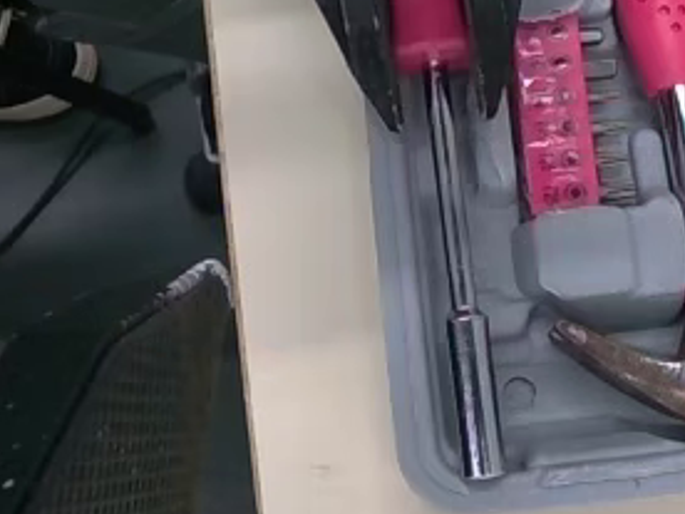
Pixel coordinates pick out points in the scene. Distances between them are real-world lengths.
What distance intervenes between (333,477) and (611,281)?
0.078 meters

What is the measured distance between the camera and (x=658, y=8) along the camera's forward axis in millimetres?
213

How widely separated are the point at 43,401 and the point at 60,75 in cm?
89.0

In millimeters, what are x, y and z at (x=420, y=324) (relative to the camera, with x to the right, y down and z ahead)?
(17, 14, 207)

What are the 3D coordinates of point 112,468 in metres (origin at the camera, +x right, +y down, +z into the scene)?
(-0.017, 0.015, 0.075)

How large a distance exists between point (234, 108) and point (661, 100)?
0.344 feet

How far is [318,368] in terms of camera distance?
232mm

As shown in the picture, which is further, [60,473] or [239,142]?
[239,142]

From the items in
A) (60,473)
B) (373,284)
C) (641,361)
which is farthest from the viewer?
(373,284)

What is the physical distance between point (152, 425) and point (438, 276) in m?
0.139

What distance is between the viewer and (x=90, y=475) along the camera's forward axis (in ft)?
0.234

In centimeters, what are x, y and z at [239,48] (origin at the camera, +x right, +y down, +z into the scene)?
(-2.5, -5.3, 25.0)

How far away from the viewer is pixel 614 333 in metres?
0.215

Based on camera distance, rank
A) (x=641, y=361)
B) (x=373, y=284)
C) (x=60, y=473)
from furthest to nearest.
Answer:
(x=373, y=284) > (x=641, y=361) > (x=60, y=473)

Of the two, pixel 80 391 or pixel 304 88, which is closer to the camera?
pixel 80 391

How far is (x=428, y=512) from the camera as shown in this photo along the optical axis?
221mm

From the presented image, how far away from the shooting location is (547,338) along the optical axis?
0.217 metres

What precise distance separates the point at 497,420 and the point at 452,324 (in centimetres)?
2.3

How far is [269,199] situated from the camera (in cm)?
24.2

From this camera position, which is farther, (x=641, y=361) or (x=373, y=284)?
(x=373, y=284)

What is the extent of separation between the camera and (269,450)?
0.753ft

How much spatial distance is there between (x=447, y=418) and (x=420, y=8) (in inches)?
3.39

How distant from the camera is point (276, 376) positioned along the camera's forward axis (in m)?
0.233
